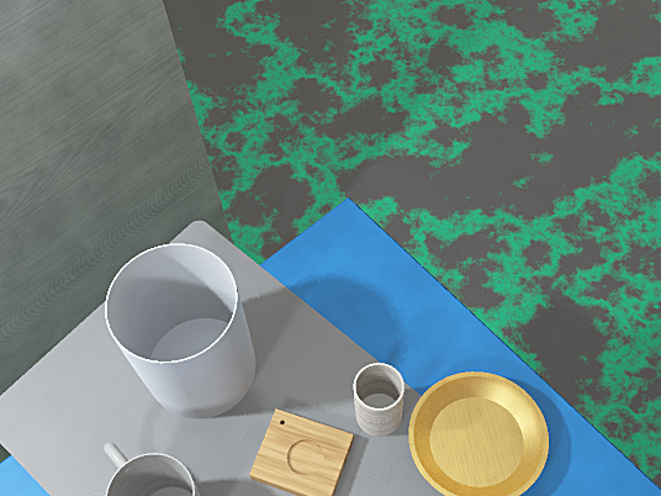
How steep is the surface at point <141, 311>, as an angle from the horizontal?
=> 89 deg
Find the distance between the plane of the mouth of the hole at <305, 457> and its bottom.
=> 0.3cm
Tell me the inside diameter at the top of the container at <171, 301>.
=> 10.4cm
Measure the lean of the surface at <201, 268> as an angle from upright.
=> 0 deg
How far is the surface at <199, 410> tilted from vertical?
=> 2 deg
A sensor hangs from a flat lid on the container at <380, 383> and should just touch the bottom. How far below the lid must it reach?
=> 6.7cm
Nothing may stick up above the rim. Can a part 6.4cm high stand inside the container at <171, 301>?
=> yes
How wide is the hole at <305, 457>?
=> 3.2cm
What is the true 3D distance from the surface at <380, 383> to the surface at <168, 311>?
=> 20.7cm
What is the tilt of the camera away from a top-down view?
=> 30 deg
